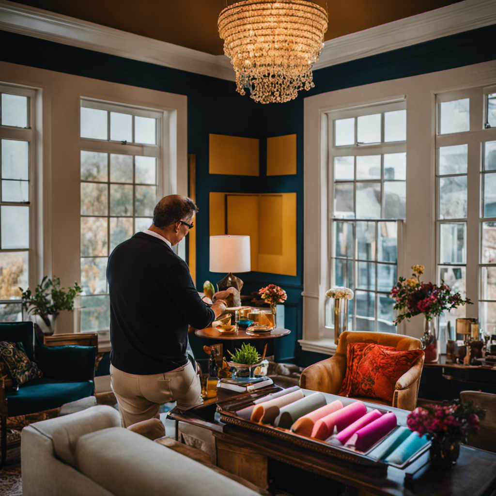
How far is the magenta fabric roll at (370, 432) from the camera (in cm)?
201.8
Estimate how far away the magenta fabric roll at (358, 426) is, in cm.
207.8
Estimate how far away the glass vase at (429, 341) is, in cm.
390.8
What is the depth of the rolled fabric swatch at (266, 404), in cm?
239.8
